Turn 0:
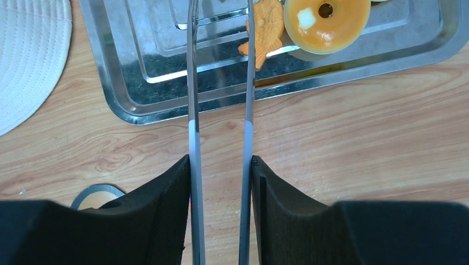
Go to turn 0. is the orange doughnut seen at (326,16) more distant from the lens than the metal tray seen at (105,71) Nope.
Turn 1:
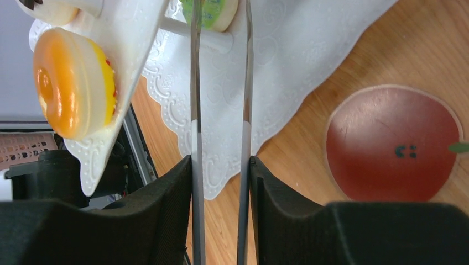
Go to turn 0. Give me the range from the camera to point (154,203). ~7.6 cm.
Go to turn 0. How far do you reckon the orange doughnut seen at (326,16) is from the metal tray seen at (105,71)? ~21.7 cm.
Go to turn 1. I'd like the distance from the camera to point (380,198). ~16.4 cm.
